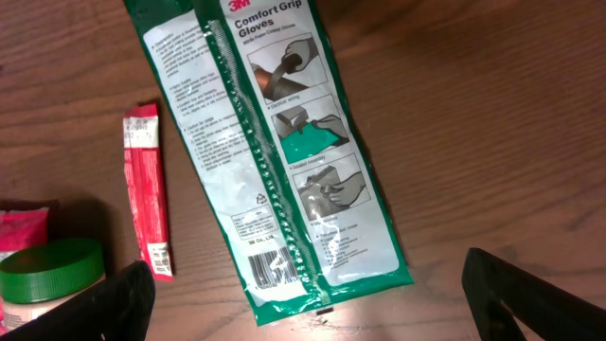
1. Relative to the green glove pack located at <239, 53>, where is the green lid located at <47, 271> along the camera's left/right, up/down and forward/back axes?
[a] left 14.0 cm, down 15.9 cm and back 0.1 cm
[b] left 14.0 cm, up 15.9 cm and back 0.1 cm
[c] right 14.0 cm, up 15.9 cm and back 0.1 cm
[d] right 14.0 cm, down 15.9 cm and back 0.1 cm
a
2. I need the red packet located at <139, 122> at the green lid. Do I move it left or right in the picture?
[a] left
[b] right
a
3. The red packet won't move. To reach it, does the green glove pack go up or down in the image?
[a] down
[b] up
a
